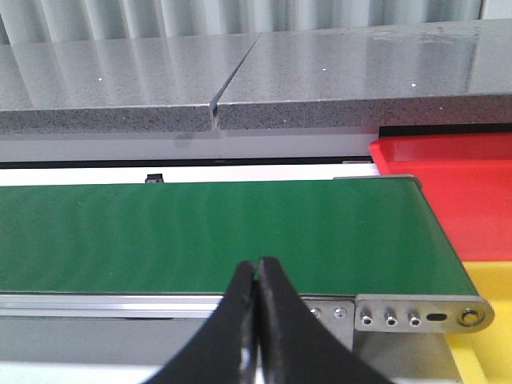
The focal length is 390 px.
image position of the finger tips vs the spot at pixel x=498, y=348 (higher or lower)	higher
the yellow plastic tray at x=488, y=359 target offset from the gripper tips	162 mm to the right, 144 mm down, 122 mm forward
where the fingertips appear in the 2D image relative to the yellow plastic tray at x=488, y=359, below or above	above
